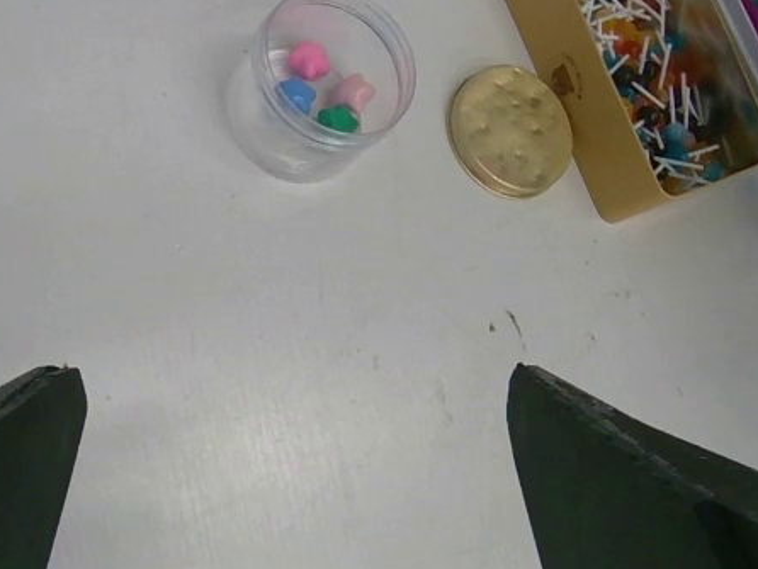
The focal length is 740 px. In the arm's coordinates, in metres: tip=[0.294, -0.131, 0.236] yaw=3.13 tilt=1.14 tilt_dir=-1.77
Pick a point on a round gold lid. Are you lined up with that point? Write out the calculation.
Round gold lid: pixel (512, 140)
Going straight down, the gripper lands at: (125, 432)
Gap right in the image ≈ 0.218 m
Gap up in the image ≈ 0.177 m
Image right, in the arm's axes = (cos(yaw), sin(yaw)) = (cos(3.13), sin(3.13)) = (-1.000, 0.012)
Image up, in the arm's axes = (-sin(yaw), cos(yaw)) = (-0.012, -1.000)
Move = gap right × image right + gap up × image up = 0.218 × (-1.000, 0.012) + 0.177 × (-0.012, -1.000) = (-0.220, -0.174) m
Goal = tip + move = (0.294, -0.131) + (-0.220, -0.174) = (0.074, -0.305) m
Length of the move = √((-0.220)² + (-0.174)²) = 0.280 m
Lined up (within 0.02 m)? 0.280 ≥ 0.02, so no
